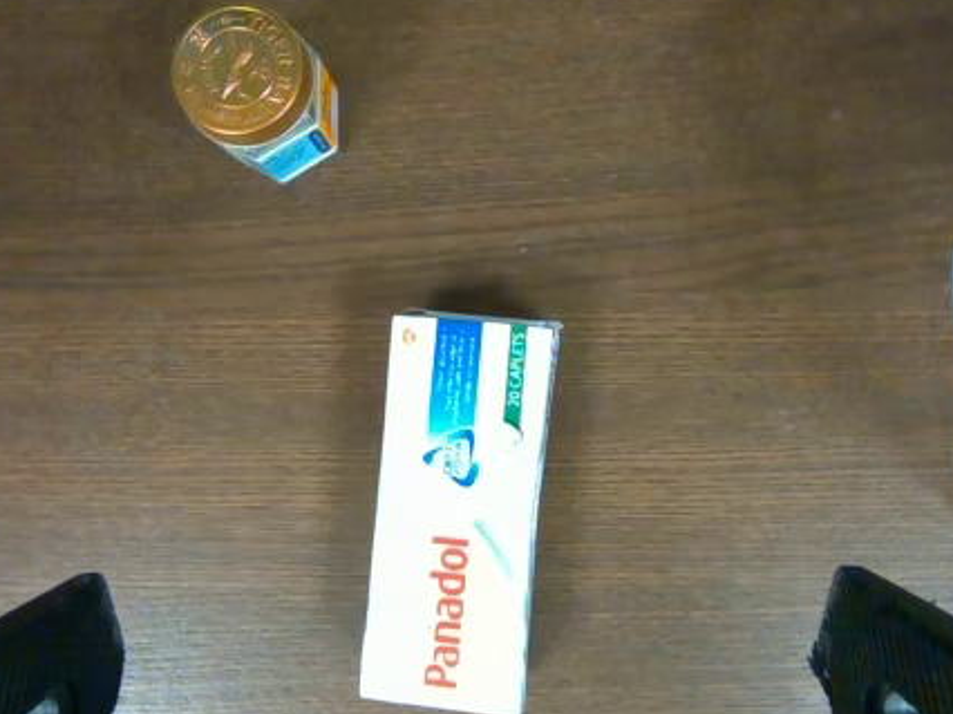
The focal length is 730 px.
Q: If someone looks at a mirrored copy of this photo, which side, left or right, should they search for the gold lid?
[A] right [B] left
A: A
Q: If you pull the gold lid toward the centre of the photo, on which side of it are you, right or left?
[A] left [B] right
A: B
